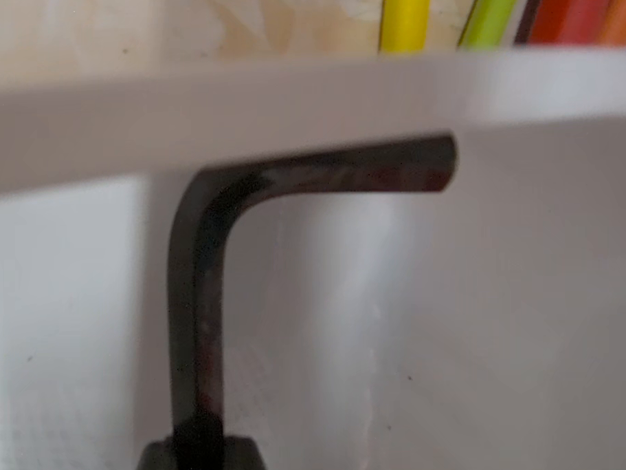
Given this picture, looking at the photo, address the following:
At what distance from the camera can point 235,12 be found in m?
0.094

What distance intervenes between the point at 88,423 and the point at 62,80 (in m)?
0.074

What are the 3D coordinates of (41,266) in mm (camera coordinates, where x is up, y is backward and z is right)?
(-6, -86, -55)

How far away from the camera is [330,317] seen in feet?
0.431

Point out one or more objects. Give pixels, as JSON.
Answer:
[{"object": "black key", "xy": [195, 309]}, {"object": "box", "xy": [174, 123]}]

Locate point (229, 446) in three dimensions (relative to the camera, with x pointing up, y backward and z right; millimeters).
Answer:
(-38, -89, -16)

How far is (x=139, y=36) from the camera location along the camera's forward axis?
0.085 metres

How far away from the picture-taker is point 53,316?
0.090 meters

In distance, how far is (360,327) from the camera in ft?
0.453

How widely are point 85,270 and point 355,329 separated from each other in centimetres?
7.7

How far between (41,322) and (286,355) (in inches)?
2.53

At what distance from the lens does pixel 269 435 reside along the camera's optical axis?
13.4 centimetres

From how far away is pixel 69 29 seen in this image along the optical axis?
0.077 m

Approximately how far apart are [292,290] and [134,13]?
72 mm

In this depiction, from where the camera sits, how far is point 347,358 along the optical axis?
5.50 inches
